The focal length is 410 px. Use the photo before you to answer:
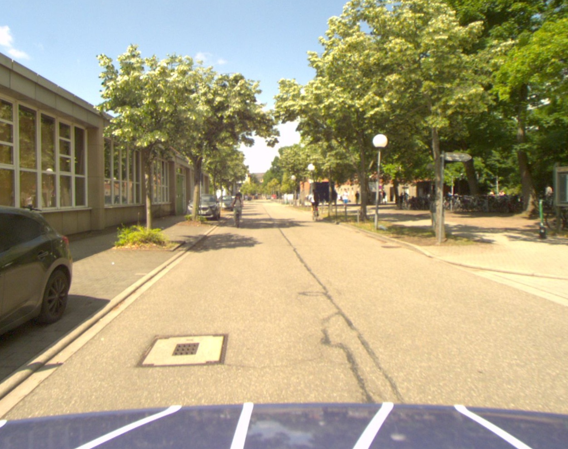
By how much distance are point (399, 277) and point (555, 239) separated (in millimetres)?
8035

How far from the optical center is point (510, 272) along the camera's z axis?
30.0 ft

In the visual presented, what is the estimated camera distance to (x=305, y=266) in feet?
32.7

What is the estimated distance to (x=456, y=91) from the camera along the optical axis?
10.6m

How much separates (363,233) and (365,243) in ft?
9.52

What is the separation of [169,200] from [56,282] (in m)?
26.2

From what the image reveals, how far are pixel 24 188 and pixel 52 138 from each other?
8.38ft

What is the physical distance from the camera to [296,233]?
18.4 meters

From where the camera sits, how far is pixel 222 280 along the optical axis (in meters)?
8.14

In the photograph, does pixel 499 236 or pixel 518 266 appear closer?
pixel 518 266

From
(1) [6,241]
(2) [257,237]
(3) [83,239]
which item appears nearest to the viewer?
(1) [6,241]

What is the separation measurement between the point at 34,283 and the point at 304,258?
7.50m

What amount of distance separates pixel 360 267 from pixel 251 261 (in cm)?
274

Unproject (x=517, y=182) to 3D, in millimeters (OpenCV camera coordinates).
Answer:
(20894, -3910, 39395)

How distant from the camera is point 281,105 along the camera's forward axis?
67.1ft

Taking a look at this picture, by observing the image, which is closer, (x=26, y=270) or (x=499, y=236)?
(x=26, y=270)

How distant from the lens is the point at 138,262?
9982 mm

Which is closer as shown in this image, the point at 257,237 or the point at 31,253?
the point at 31,253

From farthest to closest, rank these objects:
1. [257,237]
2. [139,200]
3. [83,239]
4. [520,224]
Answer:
[139,200]
[520,224]
[257,237]
[83,239]

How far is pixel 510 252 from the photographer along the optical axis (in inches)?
464

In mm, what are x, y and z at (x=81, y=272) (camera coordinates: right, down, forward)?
(-4358, 1026, 8528)

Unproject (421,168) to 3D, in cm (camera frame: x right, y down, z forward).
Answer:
(1509, -636, 4750)

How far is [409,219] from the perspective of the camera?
24646 millimetres
